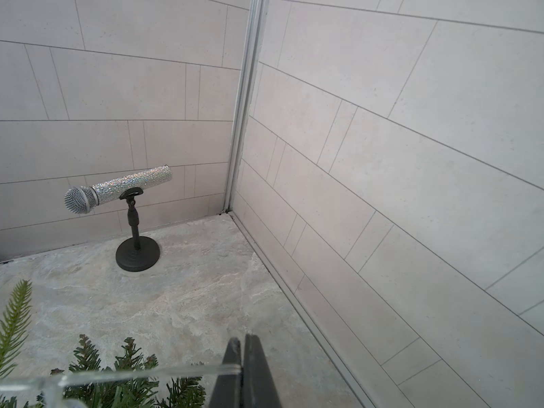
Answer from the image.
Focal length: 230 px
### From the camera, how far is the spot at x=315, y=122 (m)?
~0.507 m

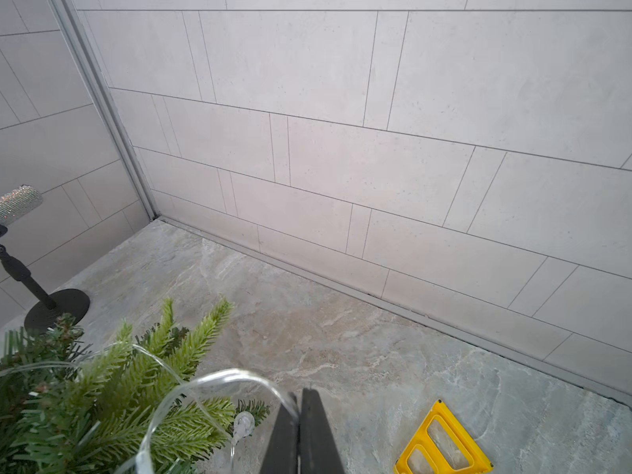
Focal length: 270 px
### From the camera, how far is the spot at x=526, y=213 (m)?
~0.406 m

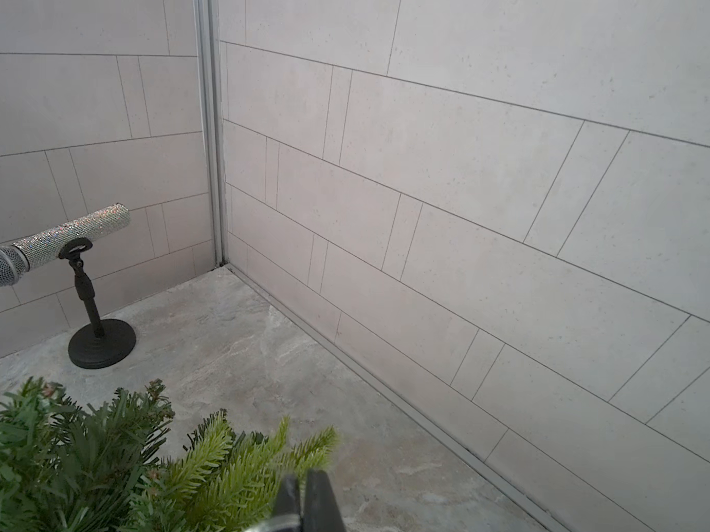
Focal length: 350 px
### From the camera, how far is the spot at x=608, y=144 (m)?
~0.379 m

